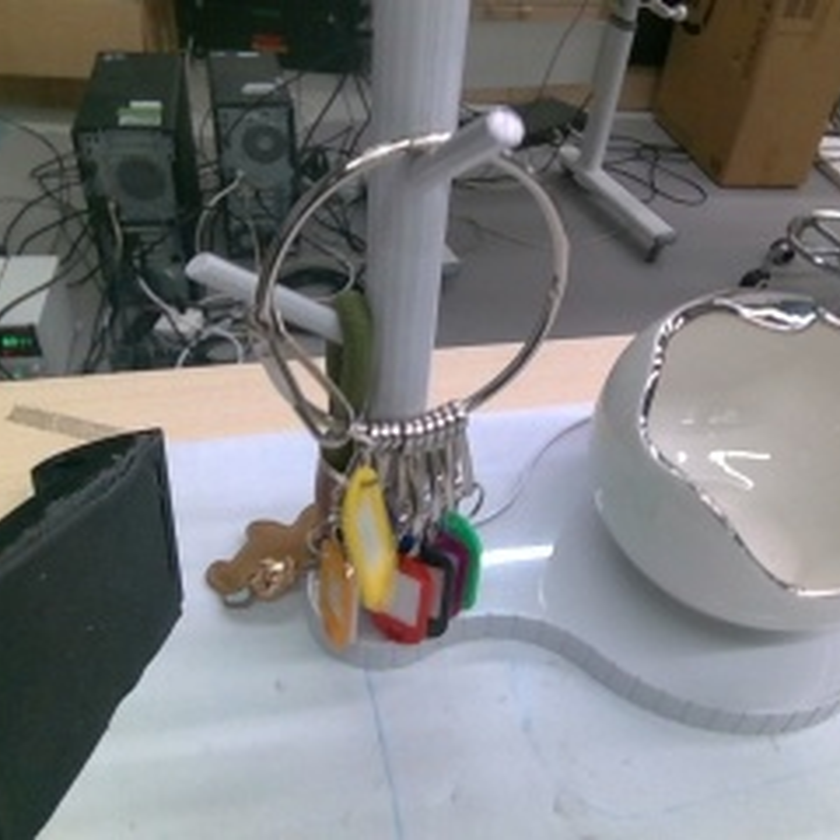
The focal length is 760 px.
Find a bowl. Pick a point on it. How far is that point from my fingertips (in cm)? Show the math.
Where the fingertips would meet: at (526, 470), depth: about 11.4 cm
Bowl: at (764, 425), depth: about 33.8 cm
Ahead = object depth - fingertip depth = 33.8 - 11.4 = 22.4 cm
Right of the fingertips: about 12.5 cm
Down from the fingertips: about -0.5 cm
Straight-line distance = sqrt(ahead^2 + right^2 + down^2) = sqrt(22.4^2 + 12.5^2 + (-0.5)^2) = 25.7 cm
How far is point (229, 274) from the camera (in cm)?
18.6
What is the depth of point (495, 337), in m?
1.56
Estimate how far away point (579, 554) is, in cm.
32.4
